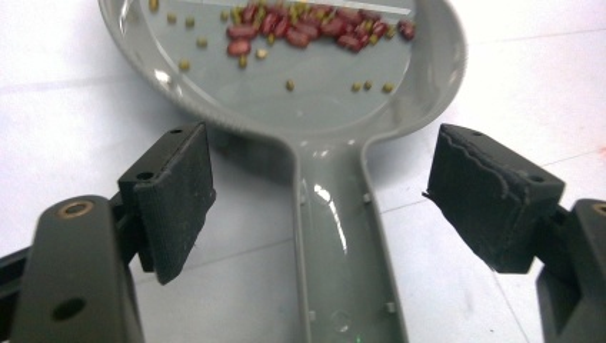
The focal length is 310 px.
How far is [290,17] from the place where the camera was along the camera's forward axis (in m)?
0.177

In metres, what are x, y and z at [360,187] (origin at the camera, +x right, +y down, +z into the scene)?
(0.019, 0.005, 0.103)

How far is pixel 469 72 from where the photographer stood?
0.195 meters

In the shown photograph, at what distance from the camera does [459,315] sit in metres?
0.129

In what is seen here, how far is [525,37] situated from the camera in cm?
22.2

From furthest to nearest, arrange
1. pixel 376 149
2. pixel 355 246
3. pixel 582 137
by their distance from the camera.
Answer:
pixel 582 137 > pixel 376 149 > pixel 355 246

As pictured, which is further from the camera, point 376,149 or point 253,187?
point 376,149

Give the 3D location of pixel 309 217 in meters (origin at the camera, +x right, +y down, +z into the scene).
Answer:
(0.002, 0.014, 0.096)

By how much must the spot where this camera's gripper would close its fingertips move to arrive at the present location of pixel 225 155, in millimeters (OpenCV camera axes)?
(-40, -3, 31)

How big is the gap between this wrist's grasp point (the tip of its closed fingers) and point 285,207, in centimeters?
3.5

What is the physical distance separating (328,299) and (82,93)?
5.33 inches

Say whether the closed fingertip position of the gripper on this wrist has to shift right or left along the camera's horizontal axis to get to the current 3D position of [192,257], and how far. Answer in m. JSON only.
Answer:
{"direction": "left", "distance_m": 0.047}

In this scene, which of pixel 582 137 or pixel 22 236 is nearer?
pixel 22 236

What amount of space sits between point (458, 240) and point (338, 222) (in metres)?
0.080

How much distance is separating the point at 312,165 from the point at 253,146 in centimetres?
4.4

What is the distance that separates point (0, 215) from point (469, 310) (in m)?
0.185

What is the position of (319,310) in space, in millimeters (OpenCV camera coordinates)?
(4, 38, 84)

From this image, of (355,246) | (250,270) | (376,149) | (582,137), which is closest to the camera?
(355,246)

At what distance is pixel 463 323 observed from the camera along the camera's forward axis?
128 mm

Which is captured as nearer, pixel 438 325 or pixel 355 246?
pixel 355 246

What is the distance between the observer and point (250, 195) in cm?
13.3

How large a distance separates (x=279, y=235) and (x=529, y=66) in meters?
0.207

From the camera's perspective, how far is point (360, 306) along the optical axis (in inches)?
3.32

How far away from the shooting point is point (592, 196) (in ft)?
0.559

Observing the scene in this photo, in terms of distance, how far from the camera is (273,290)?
11.8 cm

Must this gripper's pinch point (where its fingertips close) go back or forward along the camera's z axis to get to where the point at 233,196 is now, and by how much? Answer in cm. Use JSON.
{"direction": "forward", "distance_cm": 2.4}

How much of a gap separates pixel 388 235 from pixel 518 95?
0.449 feet
